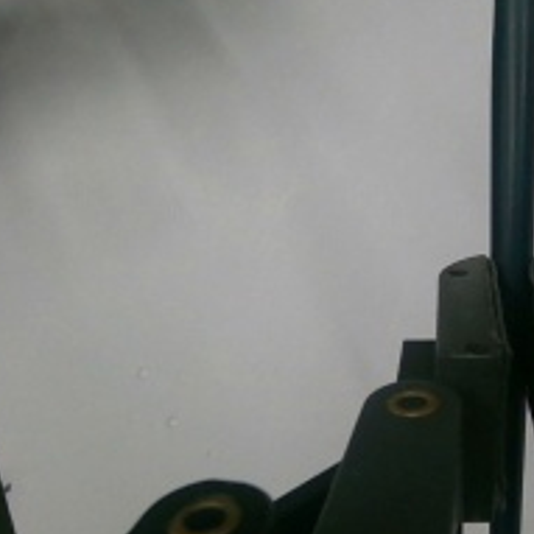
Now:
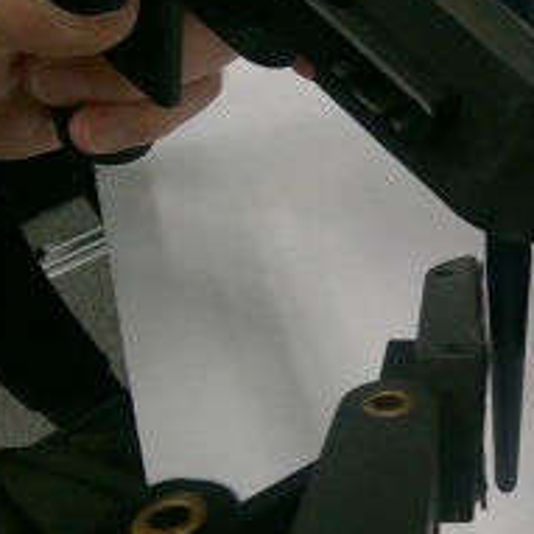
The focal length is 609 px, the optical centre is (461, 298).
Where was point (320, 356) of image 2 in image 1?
[125, 291]
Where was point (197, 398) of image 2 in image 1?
[18, 340]
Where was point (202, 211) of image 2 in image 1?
[11, 161]
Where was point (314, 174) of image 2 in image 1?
[115, 116]
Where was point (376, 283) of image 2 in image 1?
[173, 219]
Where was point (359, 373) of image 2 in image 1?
[159, 302]
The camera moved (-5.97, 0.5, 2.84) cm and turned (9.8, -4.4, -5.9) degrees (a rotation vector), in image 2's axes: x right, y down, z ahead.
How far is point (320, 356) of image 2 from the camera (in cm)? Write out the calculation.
In image 1: (125, 291)
Lens distortion: small
Without the rotation = (125, 291) rotated by (-9.8, 4.4, 5.9) degrees = (178, 363)
Parallax in x = 178 - 320 = -142 px
Pixels from centre = 178 - 461 = -283 px
Depth = (focal length * move right - pixels from centre * move ahead) / parallax = (609 * (-5.97) - (-283) * 2.84) / (-142) = (-3635.73 - (-803.72)) / (-142) = -2832.01 / (-142) = 19.9 cm
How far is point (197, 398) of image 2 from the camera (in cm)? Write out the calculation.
In image 1: (18, 340)
Lens distortion: small
Without the rotation = (18, 340) rotated by (-9.8, 4.4, 5.9) degrees = (71, 399)
Parallax in x = 71 - 197 = -126 px
Pixels from centre = 71 - 461 = -390 px
Depth = (focal length * move right - pixels from centre * move ahead) / parallax = (609 * (-5.97) - (-390) * 2.84) / (-126) = (-3635.73 - (-1107.6)) / (-126) = -2528.13 / (-126) = 20.1 cm
